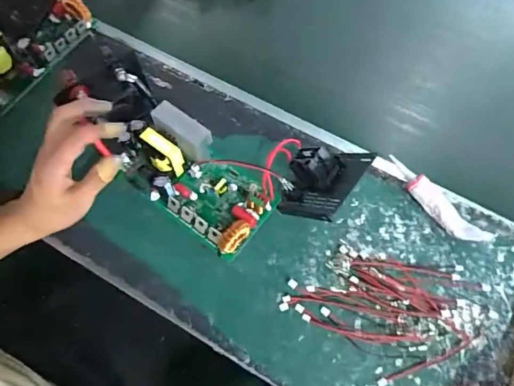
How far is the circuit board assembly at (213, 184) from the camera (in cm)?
45.9
